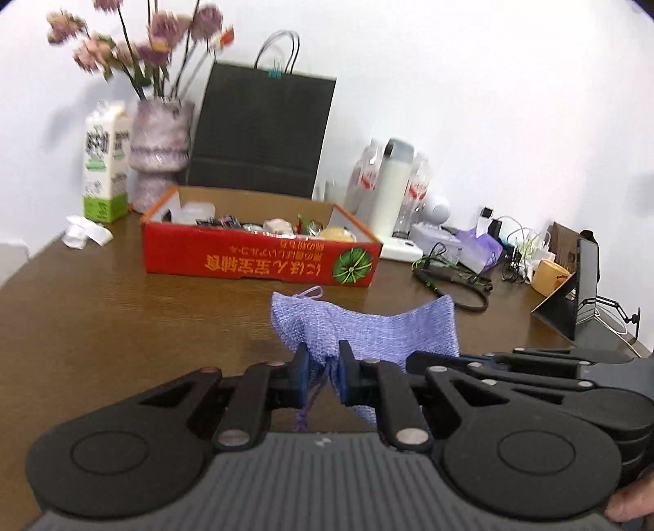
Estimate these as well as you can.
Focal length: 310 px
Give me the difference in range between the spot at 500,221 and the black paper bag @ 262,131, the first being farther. 25.3 cm
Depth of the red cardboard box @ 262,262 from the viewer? 38.7 cm
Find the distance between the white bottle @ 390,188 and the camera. 59.7 cm
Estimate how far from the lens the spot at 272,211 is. 58.4 cm
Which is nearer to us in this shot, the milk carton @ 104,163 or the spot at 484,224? the milk carton @ 104,163
